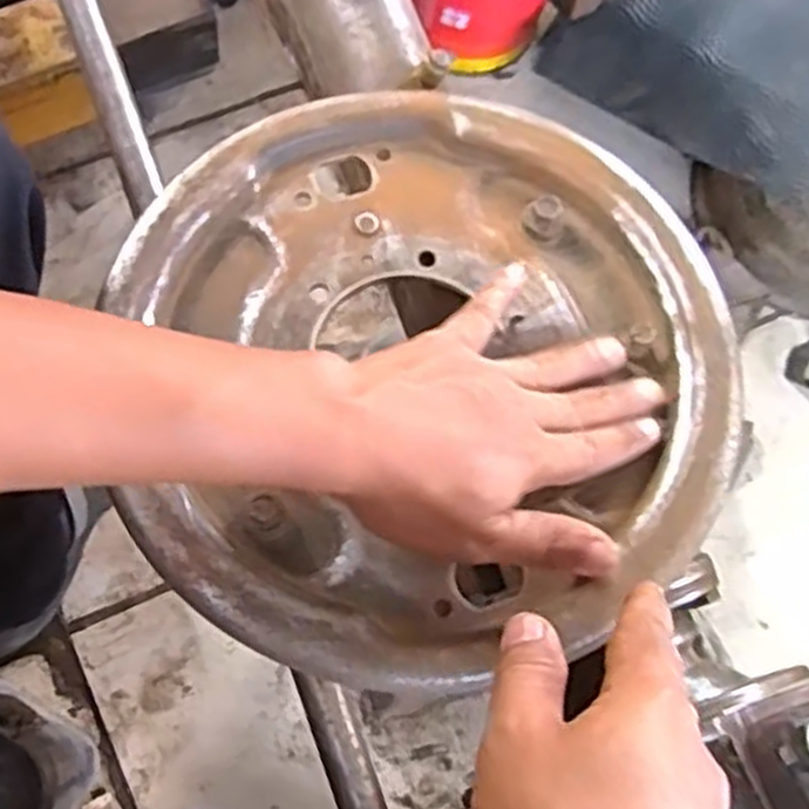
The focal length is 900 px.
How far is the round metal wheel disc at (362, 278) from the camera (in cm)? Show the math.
Endpoints: (101, 302), (727, 302)
Actual size ≈ 29.8 cm
Apparent size = 727 − 101 = 626 px
Distance from the camera = focal length × actual size / apparent size = 900 × 29.8 / 626 = 42.8 cm
